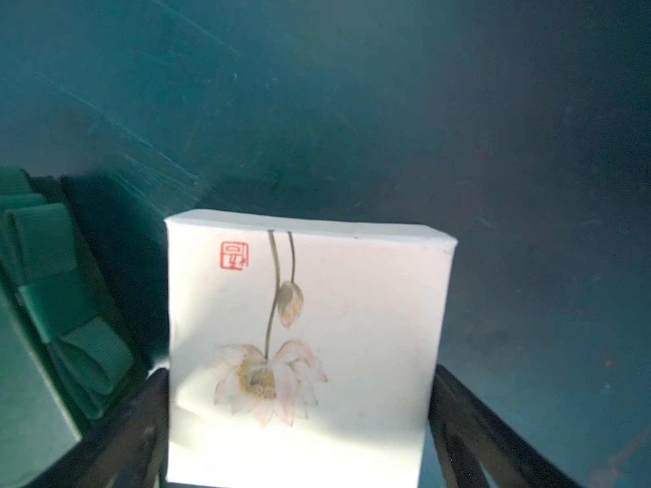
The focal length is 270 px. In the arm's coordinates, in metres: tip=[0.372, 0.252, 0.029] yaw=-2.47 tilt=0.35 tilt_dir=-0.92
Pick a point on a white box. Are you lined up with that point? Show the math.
White box: at (313, 417)
Where the gripper would land: (306, 394)
Error right in the image: about 0.002 m
Error up in the image: about 0.002 m
Image right, in the arm's axes = (cos(yaw), sin(yaw)) = (cos(-2.47), sin(-2.47)) = (-0.783, -0.622)
Image up, in the arm's axes = (-sin(yaw), cos(yaw)) = (0.622, -0.783)
Move = error right * image right + error up * image up = 0.002 * (-0.783, -0.622) + 0.002 * (0.622, -0.783) = (0.000, -0.003) m
New position = tip + move = (0.372, 0.252) + (0.000, -0.003) = (0.372, 0.249) m
Distance to move = sqrt(0.000^2 + (-0.003)^2) = 0.003 m
Lined up (within 0.02 m)? 0.003 < 0.02, so yes
